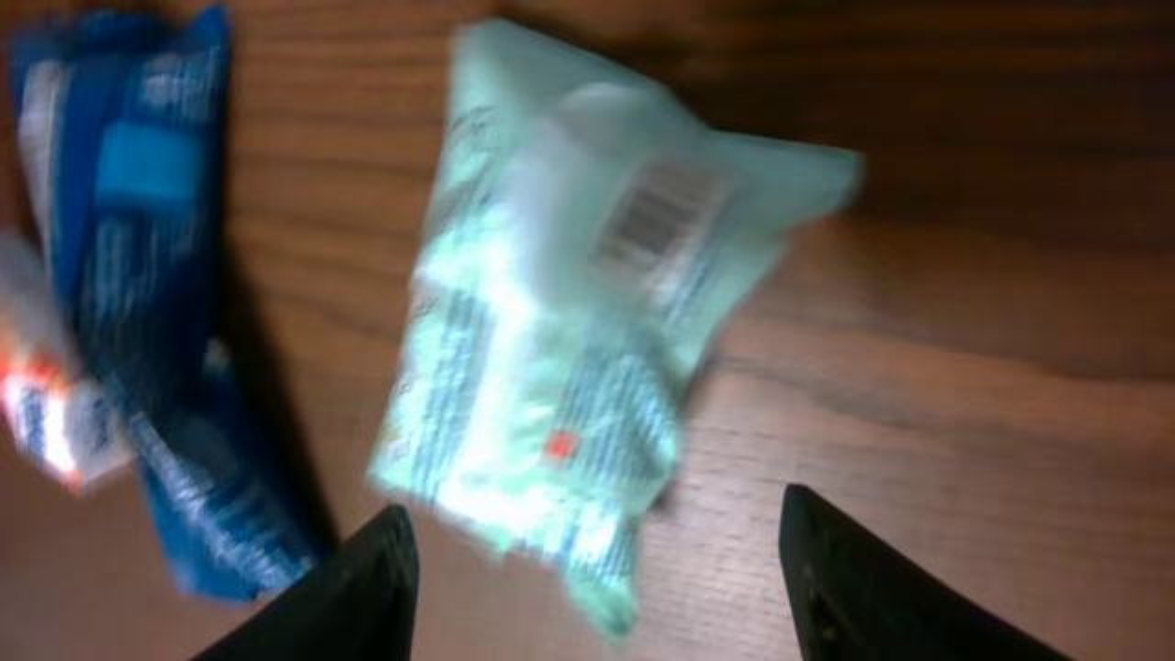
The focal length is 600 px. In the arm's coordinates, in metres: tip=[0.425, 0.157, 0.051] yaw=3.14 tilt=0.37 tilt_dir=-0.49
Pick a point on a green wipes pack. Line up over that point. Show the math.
Green wipes pack: at (614, 212)
Going straight down, the gripper lands at: (628, 464)
Offset right in the image ≈ -0.003 m
Offset up in the image ≈ 0.051 m
Image right, in the arm's axes = (cos(yaw), sin(yaw)) = (cos(3.14), sin(3.14)) = (-1.000, 0.002)
Image up, in the arm's axes = (-sin(yaw), cos(yaw)) = (-0.002, -1.000)
Move = offset right · image right + offset up · image up = -0.003 · (-1.000, 0.002) + 0.051 · (-0.002, -1.000) = (0.003, -0.051) m
New position = tip + move = (0.425, 0.157) + (0.003, -0.051) = (0.428, 0.106) m
Distance to move = √(0.003² + (-0.051)²) = 0.051 m
Lined up before moving (within 0.02 m)? 0.051 ≥ 0.02, so no
